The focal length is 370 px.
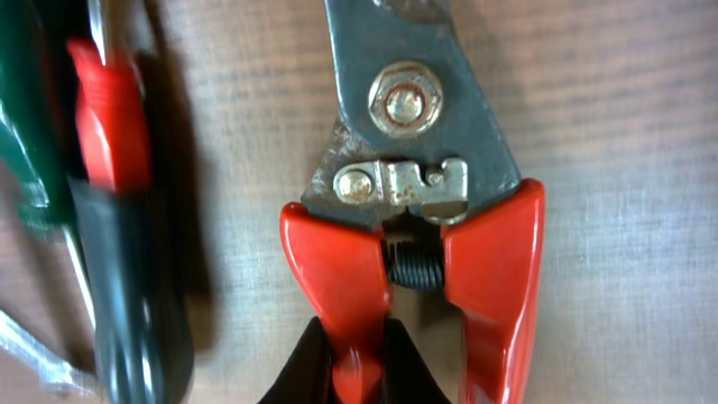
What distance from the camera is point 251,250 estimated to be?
93 millimetres

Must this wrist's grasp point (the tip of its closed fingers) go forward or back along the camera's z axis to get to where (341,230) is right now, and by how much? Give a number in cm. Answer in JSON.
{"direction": "back", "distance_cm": 2.6}

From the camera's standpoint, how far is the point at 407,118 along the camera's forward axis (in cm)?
6.0

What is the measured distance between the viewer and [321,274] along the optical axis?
72 millimetres

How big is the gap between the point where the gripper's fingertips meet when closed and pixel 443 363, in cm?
2.9

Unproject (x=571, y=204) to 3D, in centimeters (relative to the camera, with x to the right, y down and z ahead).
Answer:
(4.7, 0.1, 8.0)

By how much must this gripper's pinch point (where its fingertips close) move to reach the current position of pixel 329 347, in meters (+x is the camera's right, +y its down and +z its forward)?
(-0.005, -0.003, -0.017)

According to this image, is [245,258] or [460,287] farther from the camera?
[245,258]

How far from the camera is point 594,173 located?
0.249 feet

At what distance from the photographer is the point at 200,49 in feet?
0.237

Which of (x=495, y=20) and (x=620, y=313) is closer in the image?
(x=495, y=20)

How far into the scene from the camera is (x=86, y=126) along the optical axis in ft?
0.215

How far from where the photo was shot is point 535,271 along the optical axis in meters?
0.068

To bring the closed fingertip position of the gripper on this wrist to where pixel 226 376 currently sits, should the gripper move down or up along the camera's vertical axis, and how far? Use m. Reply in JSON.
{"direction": "down", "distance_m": 0.022}

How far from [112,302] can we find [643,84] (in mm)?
114

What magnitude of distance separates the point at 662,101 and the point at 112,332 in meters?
0.121

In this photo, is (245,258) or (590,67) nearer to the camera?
(590,67)

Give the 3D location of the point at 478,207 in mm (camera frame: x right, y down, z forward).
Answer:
(22, 1, 65)

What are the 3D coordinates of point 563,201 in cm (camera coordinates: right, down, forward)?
(4.6, 0.0, 7.9)

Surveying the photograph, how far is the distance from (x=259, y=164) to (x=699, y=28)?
0.087m

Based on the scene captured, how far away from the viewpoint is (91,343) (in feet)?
0.379

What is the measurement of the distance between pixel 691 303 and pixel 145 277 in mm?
127

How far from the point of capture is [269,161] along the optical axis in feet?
0.268

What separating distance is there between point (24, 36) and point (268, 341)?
0.089 meters
